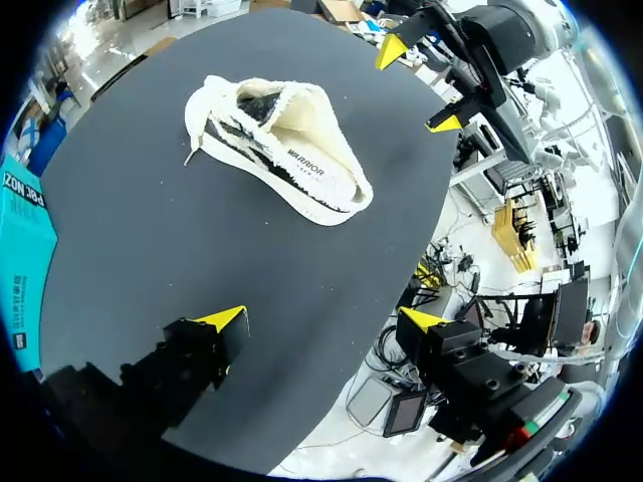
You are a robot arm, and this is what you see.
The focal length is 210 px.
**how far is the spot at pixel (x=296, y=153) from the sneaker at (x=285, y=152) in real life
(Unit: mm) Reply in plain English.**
The sneaker at (x=285, y=152) and the spot at pixel (x=296, y=153) sit about 90 mm from each other.

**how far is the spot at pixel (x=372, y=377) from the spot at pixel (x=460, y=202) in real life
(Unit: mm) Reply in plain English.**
The spot at pixel (x=460, y=202) and the spot at pixel (x=372, y=377) sit about 1466 mm from each other.

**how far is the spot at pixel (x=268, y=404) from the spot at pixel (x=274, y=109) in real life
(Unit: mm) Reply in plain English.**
The spot at pixel (x=274, y=109) and the spot at pixel (x=268, y=404) sit about 304 mm from each other.

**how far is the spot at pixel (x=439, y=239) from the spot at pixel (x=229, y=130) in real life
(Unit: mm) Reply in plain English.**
The spot at pixel (x=229, y=130) and the spot at pixel (x=439, y=239) sit about 1464 mm from each other.

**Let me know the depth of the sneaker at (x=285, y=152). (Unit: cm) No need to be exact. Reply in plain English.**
Along the camera's viewing axis, the sneaker at (x=285, y=152) is 17 cm out.

